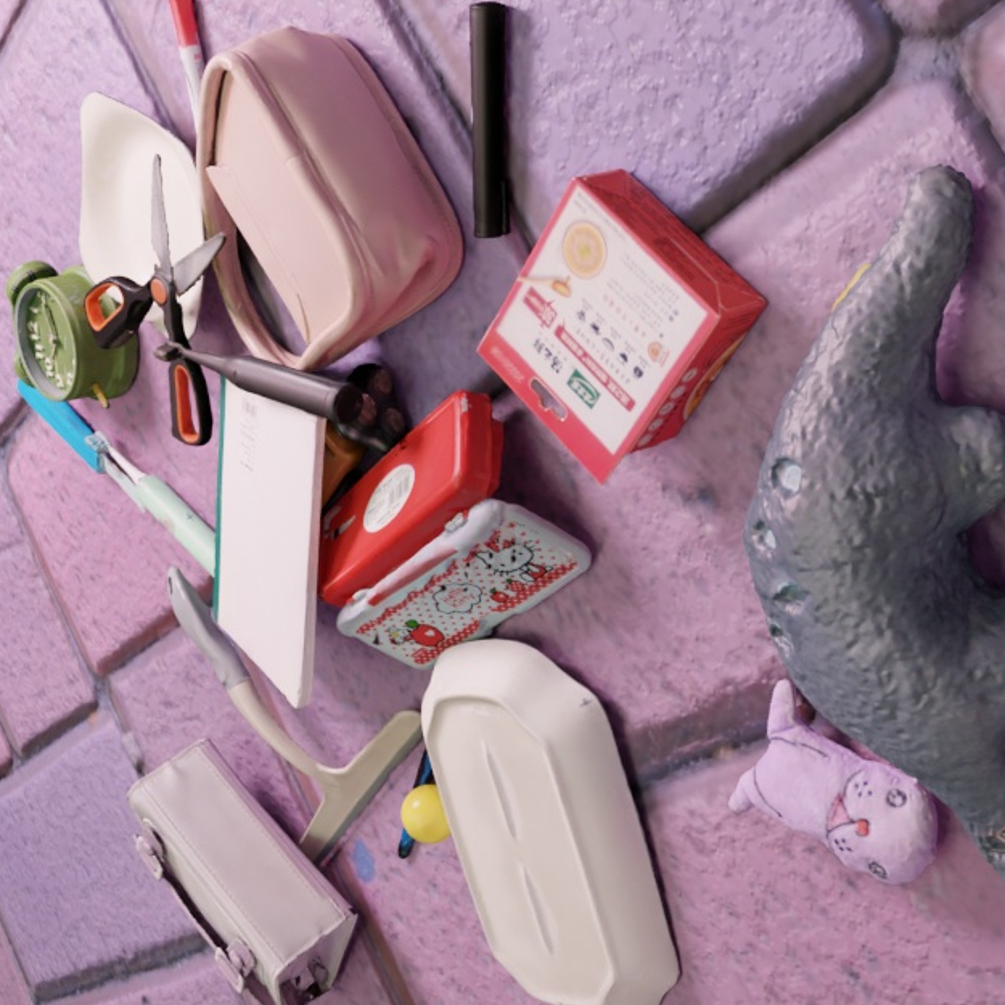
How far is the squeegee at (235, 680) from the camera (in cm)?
113.9
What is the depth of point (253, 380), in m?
0.974
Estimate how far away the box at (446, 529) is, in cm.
94.6
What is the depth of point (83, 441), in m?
1.293
